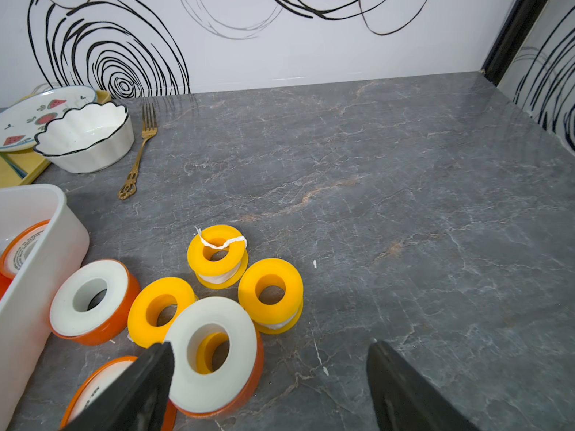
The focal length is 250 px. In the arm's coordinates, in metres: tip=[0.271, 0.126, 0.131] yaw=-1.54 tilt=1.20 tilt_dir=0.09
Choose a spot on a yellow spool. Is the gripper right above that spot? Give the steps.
Yellow spool: pixel (275, 319)
Where the gripper would land: (293, 400)
Offset right in the picture ≈ -0.011 m
Offset up in the picture ≈ 0.048 m
Picture right, in the arm's axes = (cos(yaw), sin(yaw)) = (cos(-1.54), sin(-1.54)) = (0.031, -1.000)
Picture up, in the arm's axes = (-sin(yaw), cos(yaw)) = (1.000, 0.031)
Move = offset right × picture right + offset up × picture up = -0.011 × (0.031, -1.000) + 0.048 × (1.000, 0.031) = (0.048, 0.012) m
Goal = tip + move = (0.271, 0.126) + (0.048, 0.012) = (0.319, 0.138) m
Length of the move = √(0.048² + 0.012²) = 0.049 m
Lined up (within 0.02 m)? 0.049 ≥ 0.02, so no
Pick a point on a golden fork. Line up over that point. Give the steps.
Golden fork: pixel (148, 133)
Where the gripper would land: (293, 400)
Offset right in the picture ≈ -0.231 m
Offset up in the picture ≈ 0.358 m
Picture right, in the arm's axes = (cos(yaw), sin(yaw)) = (cos(-1.54), sin(-1.54)) = (0.031, -1.000)
Picture up, in the arm's axes = (-sin(yaw), cos(yaw)) = (1.000, 0.031)
Move = offset right × picture right + offset up × picture up = -0.231 × (0.031, -1.000) + 0.358 × (1.000, 0.031) = (0.351, 0.242) m
Goal = tip + move = (0.271, 0.126) + (0.351, 0.242) = (0.622, 0.368) m
Length of the move = √(0.351² + 0.242²) = 0.426 m
Lined up before moving (within 0.02 m)? 0.426 ≥ 0.02, so no
